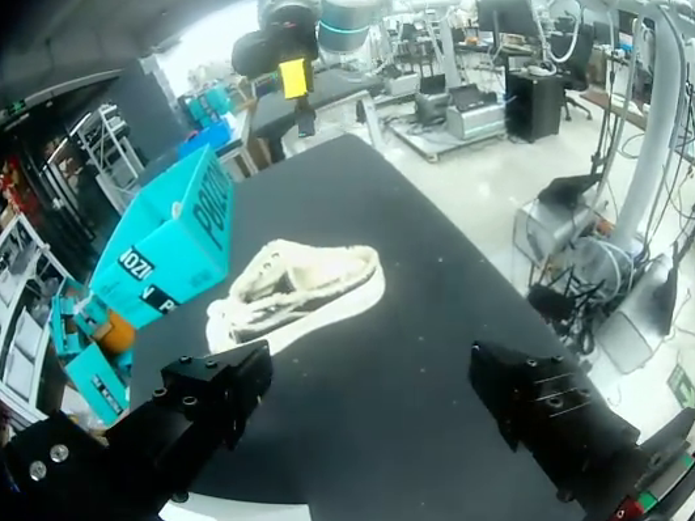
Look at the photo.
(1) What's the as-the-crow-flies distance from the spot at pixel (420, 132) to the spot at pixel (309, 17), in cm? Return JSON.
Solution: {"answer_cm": 203.0}
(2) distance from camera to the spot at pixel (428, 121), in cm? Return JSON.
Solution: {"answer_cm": 204.3}
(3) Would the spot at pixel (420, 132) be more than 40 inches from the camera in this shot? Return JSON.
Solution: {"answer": true}
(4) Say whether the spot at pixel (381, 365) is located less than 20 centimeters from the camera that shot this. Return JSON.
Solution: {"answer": false}
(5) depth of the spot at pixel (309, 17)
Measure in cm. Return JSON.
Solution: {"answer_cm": 23.3}
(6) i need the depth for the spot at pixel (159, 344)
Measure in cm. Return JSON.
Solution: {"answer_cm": 42.8}
